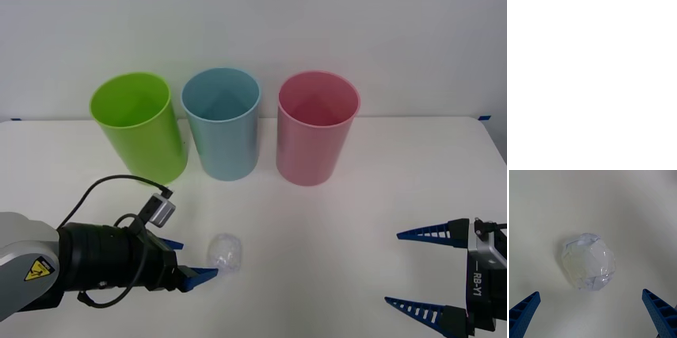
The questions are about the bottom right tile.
Prompt: Is the distance from the camera to the trash at [588, 263] greater than the distance to the point at [603, 290]?
[A] Yes [B] No
Response: B

Prompt: Looking at this photo, is the point at [637, 192] farther from the camera than the point at [584, 179]?
[A] Yes [B] No
Response: A

Prompt: hey which is further back, the point at [613, 177] or the point at [571, 197]
[A] the point at [613, 177] [B] the point at [571, 197]
Response: A

Prompt: From the trash at [588, 263], how far is the point at [584, 179]?
[A] 0.437 m [B] 0.192 m [C] 0.128 m [D] 0.290 m
Response: B

Prompt: How far is the point at [631, 279] from me, looking through this camera?
[A] 0.255 m [B] 0.999 m [C] 0.505 m
Response: A

Prompt: Depth reading at the point at [625, 216]?
[A] 0.175 m [B] 0.284 m
Response: B

